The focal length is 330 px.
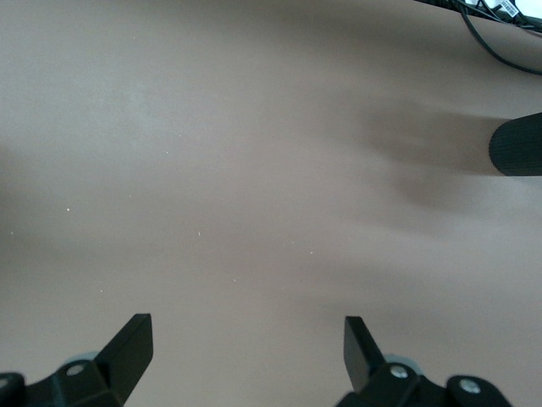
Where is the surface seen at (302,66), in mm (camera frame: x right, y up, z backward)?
(48, 224, -529)

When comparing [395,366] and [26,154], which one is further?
[26,154]

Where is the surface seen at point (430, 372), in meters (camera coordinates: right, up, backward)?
(0.283, -0.301, -0.583)

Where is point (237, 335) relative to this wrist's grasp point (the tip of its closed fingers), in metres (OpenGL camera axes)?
(-0.051, -0.167, -0.405)

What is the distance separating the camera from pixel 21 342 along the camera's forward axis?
0.560 meters

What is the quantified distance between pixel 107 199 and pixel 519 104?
706 mm

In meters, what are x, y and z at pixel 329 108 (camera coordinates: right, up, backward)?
(0.092, 0.157, -0.537)

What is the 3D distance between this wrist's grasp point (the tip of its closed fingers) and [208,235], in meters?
0.399

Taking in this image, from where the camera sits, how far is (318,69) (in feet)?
1.740

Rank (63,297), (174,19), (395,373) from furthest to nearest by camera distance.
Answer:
(63,297) → (174,19) → (395,373)

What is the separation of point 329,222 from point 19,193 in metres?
0.516

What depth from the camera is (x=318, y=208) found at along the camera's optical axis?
1.808ft

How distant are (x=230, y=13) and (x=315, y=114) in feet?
0.687

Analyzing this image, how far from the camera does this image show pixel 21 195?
53.7cm

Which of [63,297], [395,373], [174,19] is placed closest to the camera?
[395,373]

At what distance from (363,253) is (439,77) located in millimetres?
318

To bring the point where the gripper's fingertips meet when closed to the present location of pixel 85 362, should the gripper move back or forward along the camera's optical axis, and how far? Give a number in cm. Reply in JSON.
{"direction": "back", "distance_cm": 5.1}

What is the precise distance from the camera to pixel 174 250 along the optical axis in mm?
552

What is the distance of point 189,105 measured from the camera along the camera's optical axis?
530 millimetres

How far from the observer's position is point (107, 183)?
1.768ft

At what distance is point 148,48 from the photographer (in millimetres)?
521

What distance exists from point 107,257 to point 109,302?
79 millimetres

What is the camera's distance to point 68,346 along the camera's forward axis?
56.4 cm

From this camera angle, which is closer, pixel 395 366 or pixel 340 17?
pixel 395 366

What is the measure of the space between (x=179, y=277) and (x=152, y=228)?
9.5cm

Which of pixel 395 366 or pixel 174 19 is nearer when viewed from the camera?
pixel 395 366

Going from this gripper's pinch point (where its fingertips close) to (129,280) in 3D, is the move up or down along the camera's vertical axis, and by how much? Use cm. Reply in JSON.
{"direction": "down", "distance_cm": 6.8}
